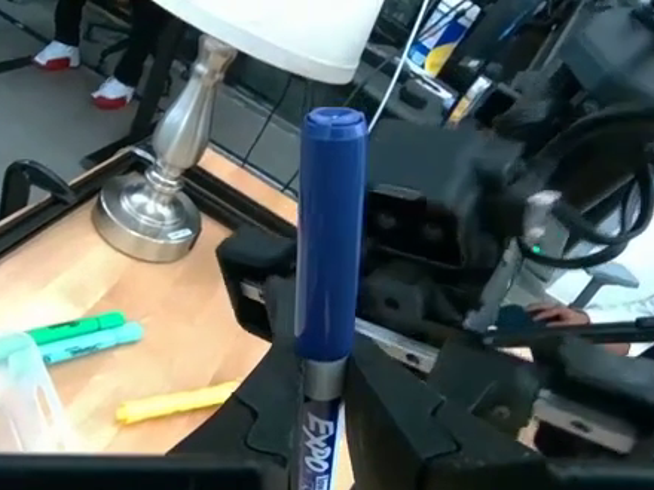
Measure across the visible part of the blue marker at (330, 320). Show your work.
Real size ≈ 1.1 cm
Opposite edges: (294, 319), (353, 321)
Size in pixels = √((353 - 294)² + (321 - 319)²) = 59 px
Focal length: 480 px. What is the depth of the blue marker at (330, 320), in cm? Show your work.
Depth = focal length × real size / size in pixels = 480 × 1.1 / 59 = 8.9 cm
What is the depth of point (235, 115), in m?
2.926
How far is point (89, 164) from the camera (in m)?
2.117
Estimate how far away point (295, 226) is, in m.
0.758
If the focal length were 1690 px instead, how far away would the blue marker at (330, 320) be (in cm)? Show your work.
Depth = focal length × real size / size in pixels = 1690 × 1.1 / 59 = 31.5 cm
